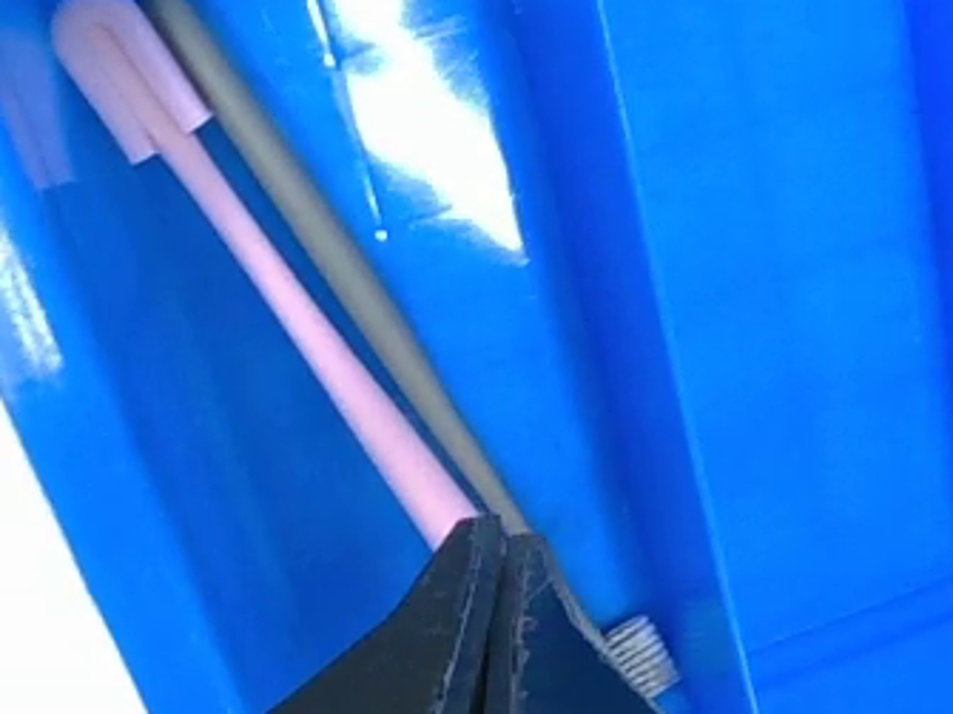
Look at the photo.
Question for the scene: gripper goes 0.052 metres ahead in its facing direction — is the blue bin at (891, 155) still beyond it?

Yes.

How far is the pale pink toothbrush at (112, 55) from me, looking through this camera? Roughly is fine.

0.18 metres.

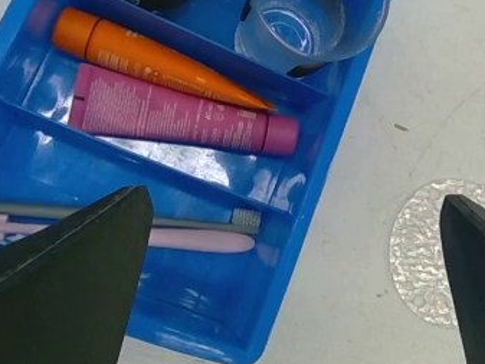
Question for the scene: gripper goes 0.22 metres ahead in its facing direction — is the tray at (6, 146) still beyond it?

No.

How far is the orange toothpaste at (82, 35) from me, looking through this camera? Roughly is fine.

0.35 metres.

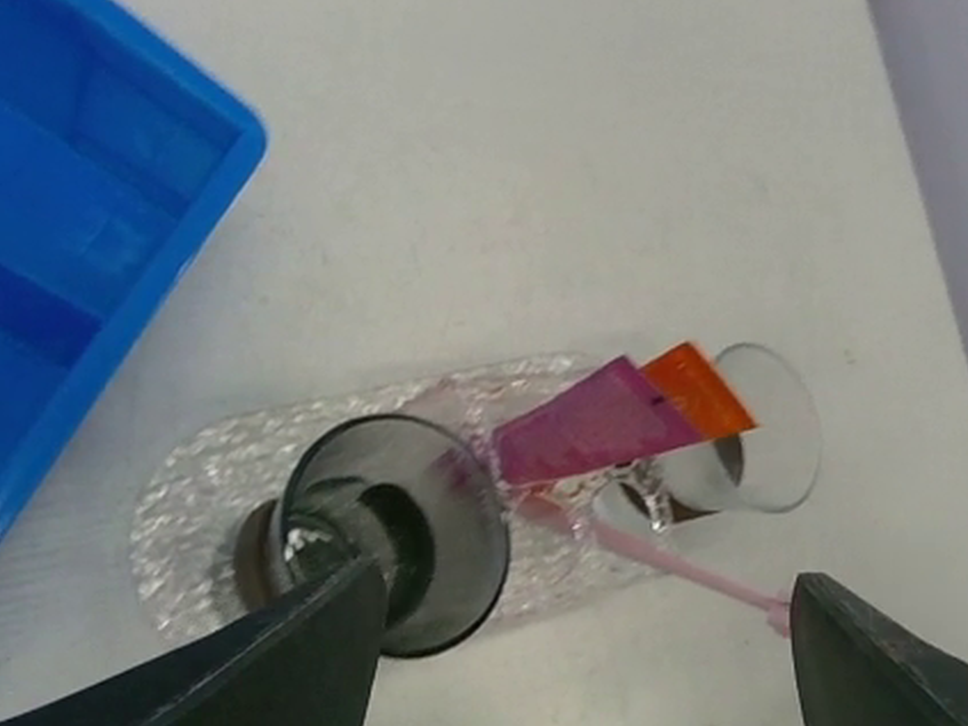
Question for the scene: gripper goes 0.5 metres ahead in its facing direction — is the blue bin at (65, 159) still beyond it?

No.

